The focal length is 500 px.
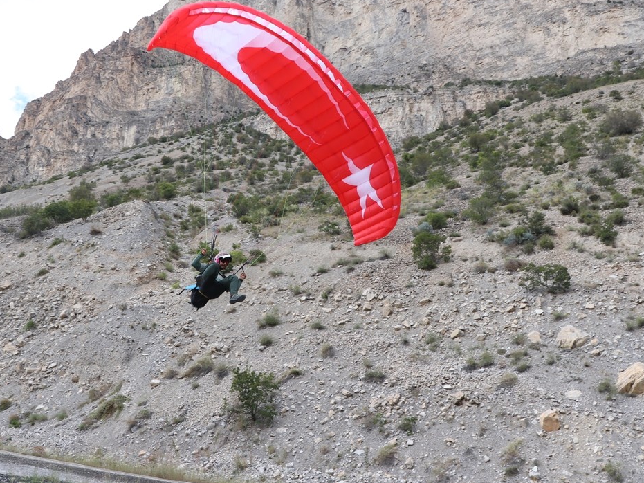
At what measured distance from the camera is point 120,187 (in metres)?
31.1

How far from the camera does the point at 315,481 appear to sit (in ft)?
31.1

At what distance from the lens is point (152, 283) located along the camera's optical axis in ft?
58.6

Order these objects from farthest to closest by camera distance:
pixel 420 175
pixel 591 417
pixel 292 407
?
1. pixel 420 175
2. pixel 292 407
3. pixel 591 417

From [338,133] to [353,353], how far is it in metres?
6.51

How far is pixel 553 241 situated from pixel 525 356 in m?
5.58

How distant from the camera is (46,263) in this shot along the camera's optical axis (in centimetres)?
1935

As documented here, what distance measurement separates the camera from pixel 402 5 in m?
52.3

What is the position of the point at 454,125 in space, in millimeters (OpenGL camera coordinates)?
(9630, 8426, -36933)

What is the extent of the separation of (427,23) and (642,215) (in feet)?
132

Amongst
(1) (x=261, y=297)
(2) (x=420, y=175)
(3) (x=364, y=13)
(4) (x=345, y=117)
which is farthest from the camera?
(3) (x=364, y=13)

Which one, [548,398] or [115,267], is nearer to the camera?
[548,398]

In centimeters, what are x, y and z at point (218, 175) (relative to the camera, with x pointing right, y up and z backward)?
(-678, 433, -3261)

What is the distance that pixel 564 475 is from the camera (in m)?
8.48

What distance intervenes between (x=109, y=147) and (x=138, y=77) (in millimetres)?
9318

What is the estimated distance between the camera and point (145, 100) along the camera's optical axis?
168 feet

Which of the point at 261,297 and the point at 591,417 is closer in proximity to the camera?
the point at 591,417

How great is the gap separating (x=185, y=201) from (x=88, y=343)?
11899 mm

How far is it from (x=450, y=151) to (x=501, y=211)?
11595 mm

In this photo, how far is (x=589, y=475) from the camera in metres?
8.36

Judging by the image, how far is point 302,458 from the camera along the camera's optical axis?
10046 millimetres

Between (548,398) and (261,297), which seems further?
(261,297)

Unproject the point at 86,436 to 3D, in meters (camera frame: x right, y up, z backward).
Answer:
(-5.64, -4.65, -11.69)
